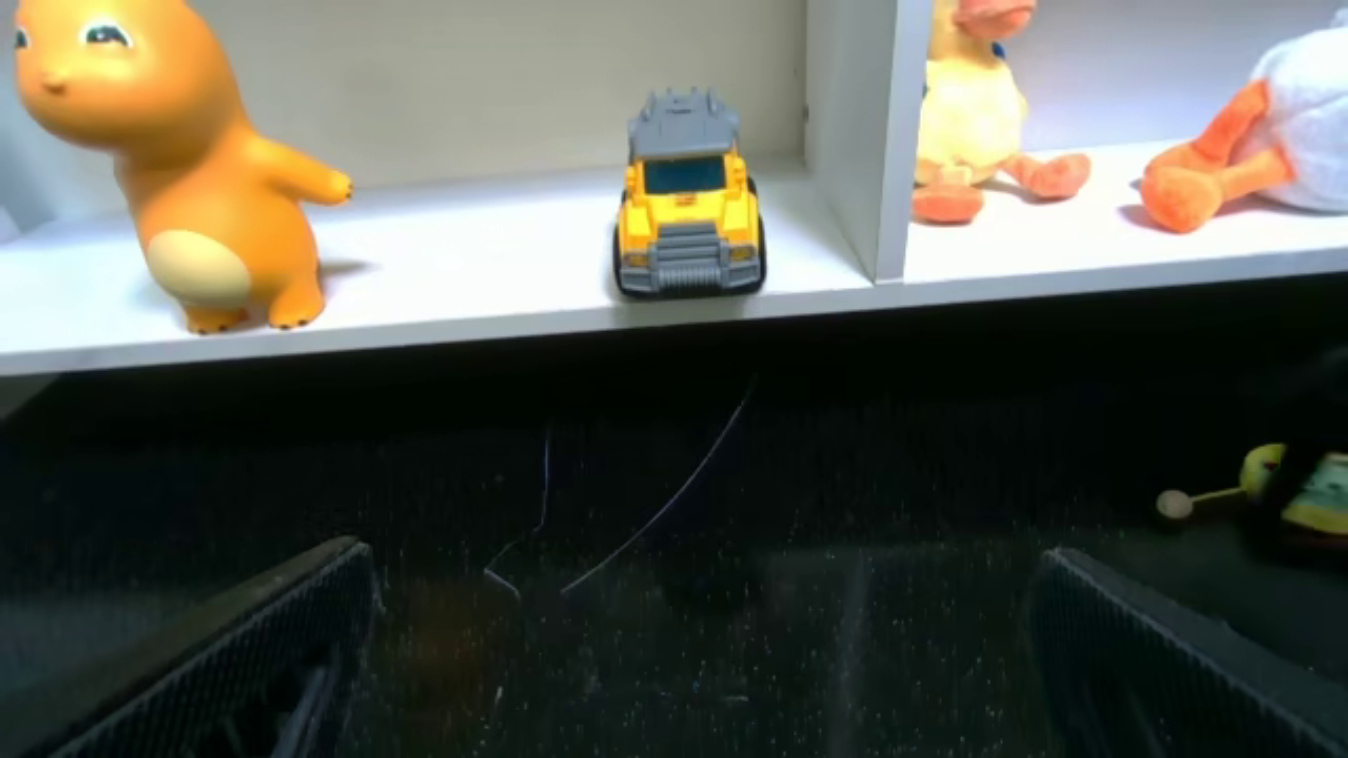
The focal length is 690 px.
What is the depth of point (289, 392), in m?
0.448
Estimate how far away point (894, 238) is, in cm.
29.0
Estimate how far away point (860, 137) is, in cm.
30.6
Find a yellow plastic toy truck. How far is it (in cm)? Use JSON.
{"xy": [689, 251], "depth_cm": 28.1}
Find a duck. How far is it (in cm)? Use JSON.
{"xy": [976, 108], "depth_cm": 34.1}
